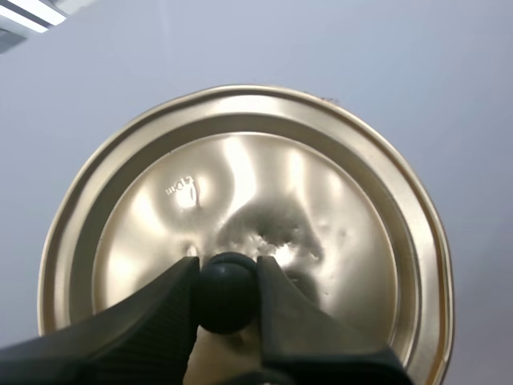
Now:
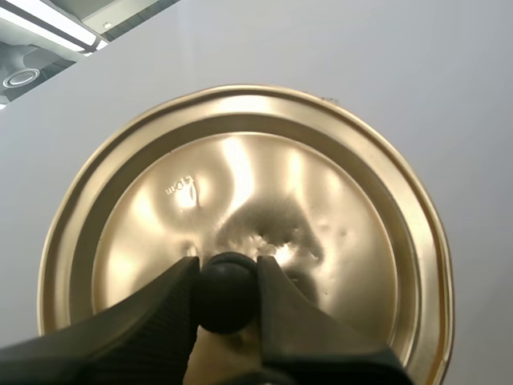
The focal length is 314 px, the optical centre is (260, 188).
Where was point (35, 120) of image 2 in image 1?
[19, 114]
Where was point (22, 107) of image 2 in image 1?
[6, 100]
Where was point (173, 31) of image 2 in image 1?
[161, 21]
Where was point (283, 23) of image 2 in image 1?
[274, 13]
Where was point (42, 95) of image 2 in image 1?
[26, 88]
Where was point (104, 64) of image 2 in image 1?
[90, 55]
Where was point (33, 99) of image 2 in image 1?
[16, 92]
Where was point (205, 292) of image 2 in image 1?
moved
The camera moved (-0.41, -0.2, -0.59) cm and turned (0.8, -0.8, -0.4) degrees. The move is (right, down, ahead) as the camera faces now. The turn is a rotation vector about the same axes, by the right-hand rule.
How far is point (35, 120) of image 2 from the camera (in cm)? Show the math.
Same point in image 1: (19, 114)
Lens distortion: small
Corrected for the turn = (19, 114) rotated by (-0.8, 0.8, 0.4) degrees = (27, 118)
Parallax in x = 27 - 35 = -8 px, too small to triangulate
Depth ≈ 33.8 cm
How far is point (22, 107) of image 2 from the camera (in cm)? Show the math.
Same point in image 1: (6, 100)
Lens distortion: small
Corrected for the turn = (6, 100) rotated by (-0.8, 0.8, 0.4) degrees = (15, 104)
Parallax in x = 15 - 22 = -7 px, too small to triangulate
Depth ≈ 34.1 cm
